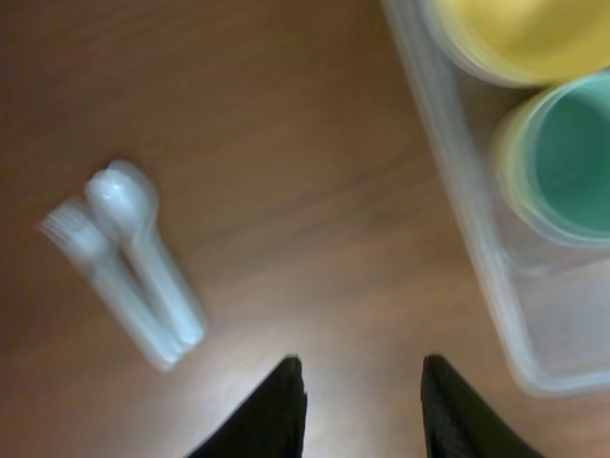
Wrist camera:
In the pointing direction, the distance still to close between the jaws and the round yellow bowl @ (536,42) is 196 millimeters.
The lateral move that lines the hand up with the round yellow bowl is 101 millimeters right.
